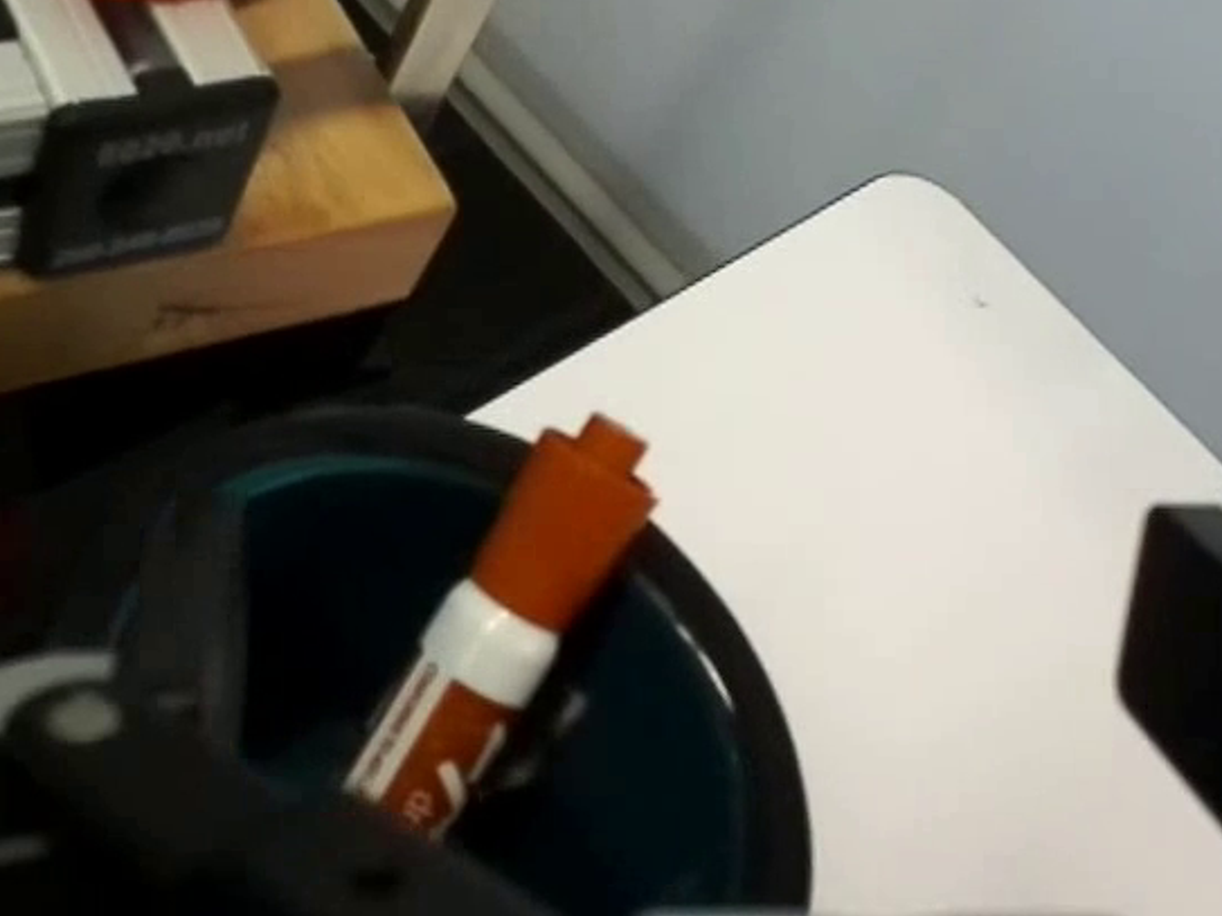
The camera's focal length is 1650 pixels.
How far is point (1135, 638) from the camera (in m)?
0.159
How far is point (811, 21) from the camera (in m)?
1.273
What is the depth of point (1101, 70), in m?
1.115
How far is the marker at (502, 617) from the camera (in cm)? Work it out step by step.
Real size ≈ 1.5 cm
Endpoints: (454, 589), (554, 649)
Size in pixels = sqrt((554 - 454)^2 + (649 - 589)^2) = 117 px
Depth = focal length * real size / size in pixels = 1650 * 1.5 / 117 = 21.2 cm
